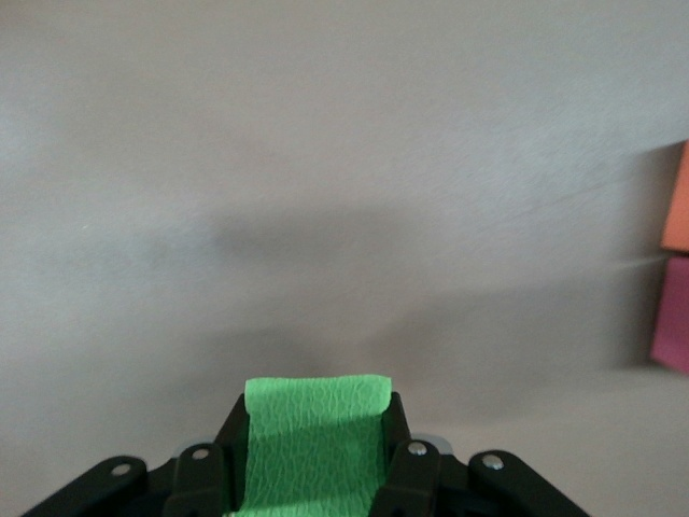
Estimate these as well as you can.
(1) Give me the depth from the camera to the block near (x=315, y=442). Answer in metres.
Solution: Maybe 0.135 m.
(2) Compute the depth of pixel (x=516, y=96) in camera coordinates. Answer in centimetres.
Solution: Approximately 23.6 cm.
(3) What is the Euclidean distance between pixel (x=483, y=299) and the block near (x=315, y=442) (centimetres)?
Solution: ~15.3 cm
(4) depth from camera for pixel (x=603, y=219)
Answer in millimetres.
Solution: Pixel (x=603, y=219) sits about 237 mm away.
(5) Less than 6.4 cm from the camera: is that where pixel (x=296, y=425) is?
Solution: nope
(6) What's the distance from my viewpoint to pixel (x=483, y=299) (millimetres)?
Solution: Close to 251 mm.
